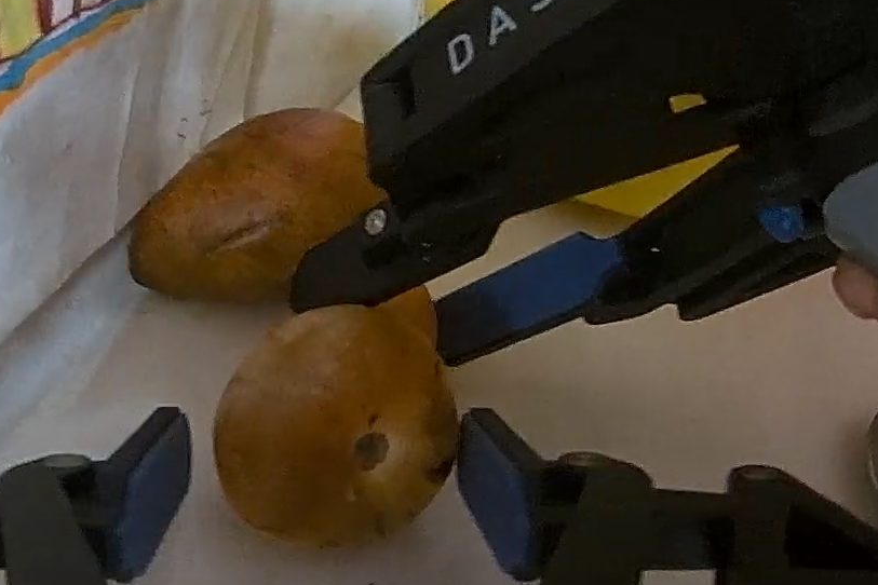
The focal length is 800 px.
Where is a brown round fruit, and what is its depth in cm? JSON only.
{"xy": [336, 425], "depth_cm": 14.1}
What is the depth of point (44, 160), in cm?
14.8
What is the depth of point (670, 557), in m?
0.084
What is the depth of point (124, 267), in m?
0.204
